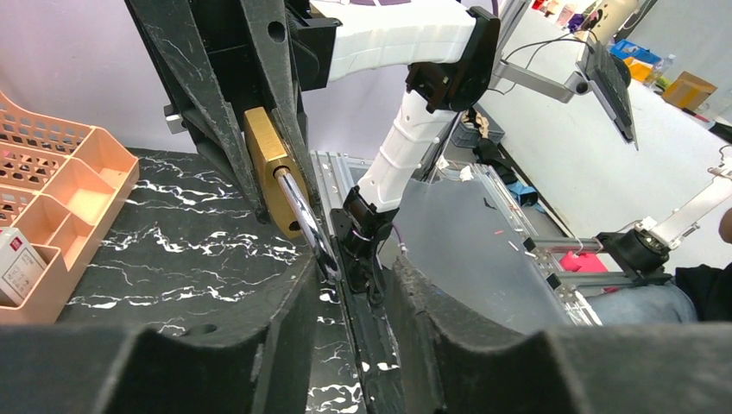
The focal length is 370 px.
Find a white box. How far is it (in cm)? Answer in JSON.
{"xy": [22, 260], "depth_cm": 41.1}
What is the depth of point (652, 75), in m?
2.09
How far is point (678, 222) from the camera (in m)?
0.89
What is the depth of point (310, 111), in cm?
81.9
